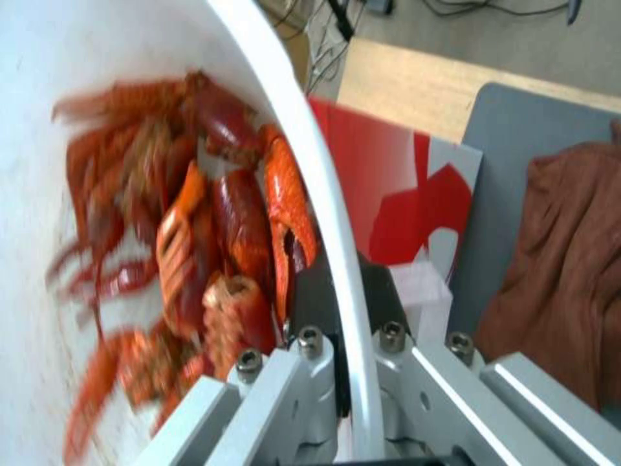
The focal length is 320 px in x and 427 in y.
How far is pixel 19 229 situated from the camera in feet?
0.615

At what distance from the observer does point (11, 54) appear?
6.26 inches

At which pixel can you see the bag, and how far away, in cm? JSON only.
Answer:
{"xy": [388, 188], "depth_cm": 30.7}

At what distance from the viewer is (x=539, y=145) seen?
362mm

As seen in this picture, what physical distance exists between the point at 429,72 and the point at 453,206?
0.568 feet

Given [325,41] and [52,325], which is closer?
[52,325]

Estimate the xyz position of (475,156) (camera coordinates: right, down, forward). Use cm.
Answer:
(20.9, -7.4, 39.9)

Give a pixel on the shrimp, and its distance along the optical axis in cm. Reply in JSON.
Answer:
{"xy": [213, 226], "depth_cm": 16.5}

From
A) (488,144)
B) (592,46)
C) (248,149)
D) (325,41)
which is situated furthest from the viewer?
(325,41)

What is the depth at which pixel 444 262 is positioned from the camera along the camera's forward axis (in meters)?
0.403

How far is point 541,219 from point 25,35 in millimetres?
442

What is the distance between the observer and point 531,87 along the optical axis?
0.373m

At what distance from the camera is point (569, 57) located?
3.305ft

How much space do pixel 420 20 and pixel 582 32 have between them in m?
0.581

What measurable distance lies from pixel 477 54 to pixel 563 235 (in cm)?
108.6

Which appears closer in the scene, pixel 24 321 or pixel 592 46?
pixel 24 321

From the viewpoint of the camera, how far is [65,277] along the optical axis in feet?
0.649

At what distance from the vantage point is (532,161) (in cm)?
34.9

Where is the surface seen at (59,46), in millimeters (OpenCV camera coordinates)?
(-131, -74, 162)
